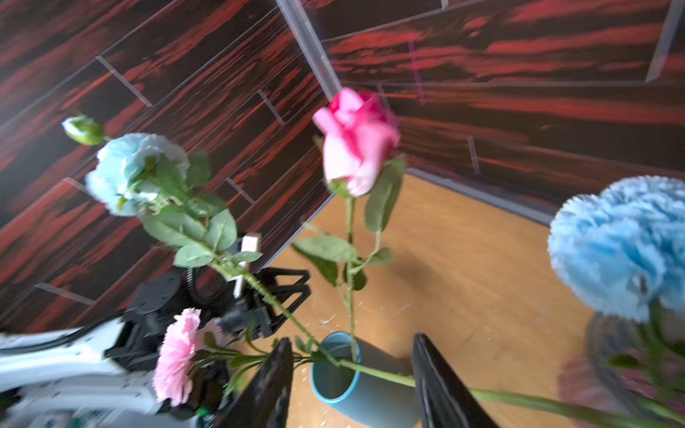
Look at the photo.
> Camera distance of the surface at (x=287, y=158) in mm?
approximately 802 millimeters
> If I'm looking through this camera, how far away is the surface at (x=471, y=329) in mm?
approximately 424 millimeters
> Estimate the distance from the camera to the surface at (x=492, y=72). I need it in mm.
approximately 369 millimeters
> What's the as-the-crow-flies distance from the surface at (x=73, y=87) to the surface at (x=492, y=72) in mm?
approximately 798 millimeters
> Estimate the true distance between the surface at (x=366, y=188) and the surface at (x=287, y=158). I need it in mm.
approximately 704 millimeters
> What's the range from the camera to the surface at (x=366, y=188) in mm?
approximately 148 millimeters
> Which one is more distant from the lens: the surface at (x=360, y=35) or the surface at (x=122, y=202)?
the surface at (x=360, y=35)
